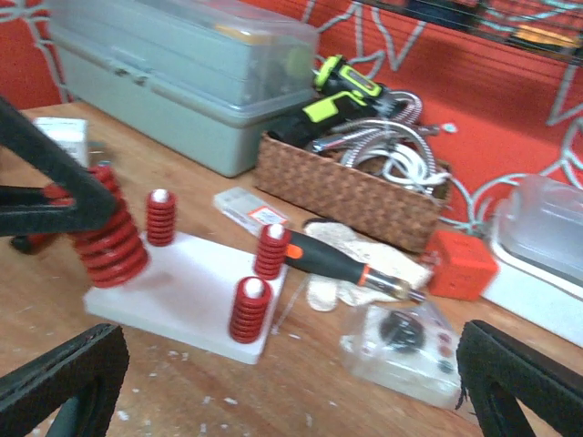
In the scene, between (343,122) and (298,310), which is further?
(343,122)

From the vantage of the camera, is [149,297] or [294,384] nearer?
[294,384]

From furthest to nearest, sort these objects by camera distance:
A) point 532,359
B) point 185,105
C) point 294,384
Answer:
point 185,105
point 294,384
point 532,359

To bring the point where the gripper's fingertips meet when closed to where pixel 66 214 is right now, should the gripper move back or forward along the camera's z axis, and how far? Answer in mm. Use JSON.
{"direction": "forward", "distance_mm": 42}

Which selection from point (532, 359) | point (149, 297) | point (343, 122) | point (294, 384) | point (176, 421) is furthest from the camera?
point (343, 122)

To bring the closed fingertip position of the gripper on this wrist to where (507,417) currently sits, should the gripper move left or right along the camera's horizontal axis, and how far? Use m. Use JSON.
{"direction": "right", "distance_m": 0.048}

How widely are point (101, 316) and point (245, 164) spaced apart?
302 mm

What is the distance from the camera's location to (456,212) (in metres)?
0.598

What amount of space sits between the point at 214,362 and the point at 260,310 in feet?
0.212

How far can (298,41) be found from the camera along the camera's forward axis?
506 mm

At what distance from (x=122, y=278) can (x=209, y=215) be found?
0.964 ft

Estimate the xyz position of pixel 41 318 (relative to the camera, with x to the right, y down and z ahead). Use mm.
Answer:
(-206, 85, 292)

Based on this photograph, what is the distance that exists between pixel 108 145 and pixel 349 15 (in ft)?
1.440

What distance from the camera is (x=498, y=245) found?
0.410 m

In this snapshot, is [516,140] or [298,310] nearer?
[298,310]

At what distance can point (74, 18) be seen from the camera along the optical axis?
1.804ft

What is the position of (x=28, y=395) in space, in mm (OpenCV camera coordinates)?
(-47, 32, 63)

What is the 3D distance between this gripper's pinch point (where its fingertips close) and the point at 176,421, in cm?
20.9

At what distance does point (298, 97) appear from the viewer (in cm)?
56.3

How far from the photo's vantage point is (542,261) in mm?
380

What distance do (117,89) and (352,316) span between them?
50.1 cm

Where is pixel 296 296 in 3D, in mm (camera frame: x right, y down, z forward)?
(9, 84, 375)

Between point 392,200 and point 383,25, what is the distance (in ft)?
0.999

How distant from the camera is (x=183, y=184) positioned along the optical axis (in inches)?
19.73

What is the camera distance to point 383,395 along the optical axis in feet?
0.993

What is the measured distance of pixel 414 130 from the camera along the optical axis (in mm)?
471

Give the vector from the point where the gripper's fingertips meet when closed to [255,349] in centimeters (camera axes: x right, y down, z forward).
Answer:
(-2.9, 7.8, 20.1)
